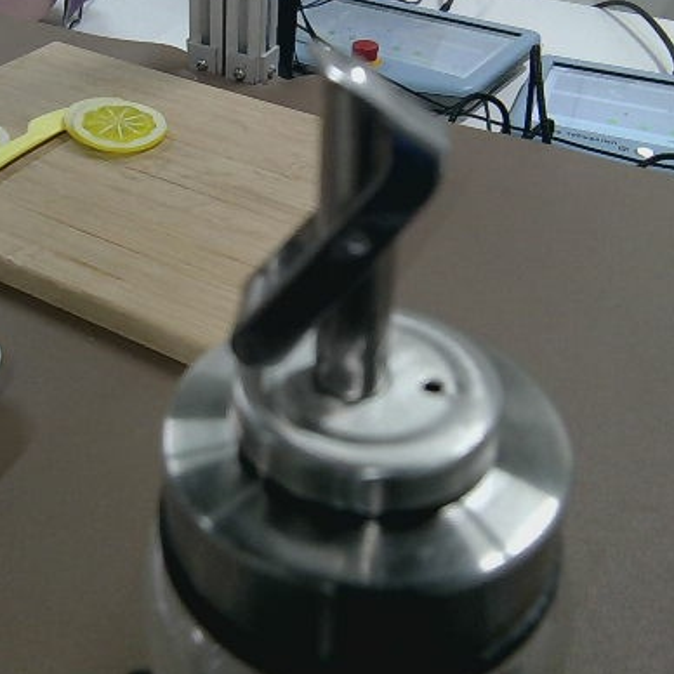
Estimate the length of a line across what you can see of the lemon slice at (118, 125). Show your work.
True span ~ 6.3 cm
Edges: (66, 120), (166, 131)
Apparent span = sqrt((166 - 66)**2 + (131 - 120)**2) = 101 px
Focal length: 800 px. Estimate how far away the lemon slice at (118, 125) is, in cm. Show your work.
Depth = focal length * true span / apparent span = 800 * 6.3 / 101 = 49.9 cm
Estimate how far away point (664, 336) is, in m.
0.399
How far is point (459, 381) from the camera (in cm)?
17.0
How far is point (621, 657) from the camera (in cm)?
26.5
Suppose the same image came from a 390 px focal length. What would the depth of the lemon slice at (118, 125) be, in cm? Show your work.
Depth = focal length * true span / apparent span = 390 * 6.3 / 101 = 24.3 cm
